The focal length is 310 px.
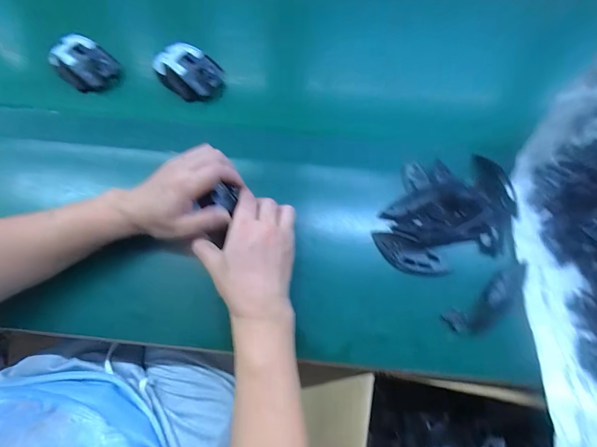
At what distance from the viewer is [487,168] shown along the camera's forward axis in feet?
1.352

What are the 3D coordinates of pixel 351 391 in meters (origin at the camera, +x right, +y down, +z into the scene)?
(0.063, 0.203, 0.372)

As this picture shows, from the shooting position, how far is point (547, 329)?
0.350 metres

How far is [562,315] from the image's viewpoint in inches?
14.29

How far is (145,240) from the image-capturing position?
14.85 inches

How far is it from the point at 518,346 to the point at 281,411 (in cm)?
27.1

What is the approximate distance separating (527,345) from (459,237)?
138mm

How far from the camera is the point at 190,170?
13.91 inches

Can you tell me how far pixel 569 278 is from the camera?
0.373m

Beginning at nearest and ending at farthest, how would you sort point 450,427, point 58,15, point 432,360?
1. point 432,360
2. point 450,427
3. point 58,15

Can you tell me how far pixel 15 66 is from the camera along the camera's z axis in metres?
0.951

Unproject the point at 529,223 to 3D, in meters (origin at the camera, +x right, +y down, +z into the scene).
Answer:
(0.299, 0.000, 0.398)

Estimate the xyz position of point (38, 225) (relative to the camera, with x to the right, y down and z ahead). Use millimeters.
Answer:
(-292, 2, 347)

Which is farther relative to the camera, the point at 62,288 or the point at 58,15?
the point at 58,15

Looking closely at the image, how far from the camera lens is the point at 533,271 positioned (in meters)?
0.368

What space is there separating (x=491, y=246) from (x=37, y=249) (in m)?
0.546

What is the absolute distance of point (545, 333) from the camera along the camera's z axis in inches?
13.67

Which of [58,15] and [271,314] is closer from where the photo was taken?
[271,314]

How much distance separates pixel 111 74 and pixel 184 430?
54.2cm

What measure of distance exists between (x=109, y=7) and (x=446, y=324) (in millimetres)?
1131

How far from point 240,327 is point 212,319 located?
0.104 metres

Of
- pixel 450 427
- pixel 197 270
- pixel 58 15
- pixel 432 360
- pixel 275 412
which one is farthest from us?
pixel 58 15

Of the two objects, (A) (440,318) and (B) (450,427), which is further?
(B) (450,427)
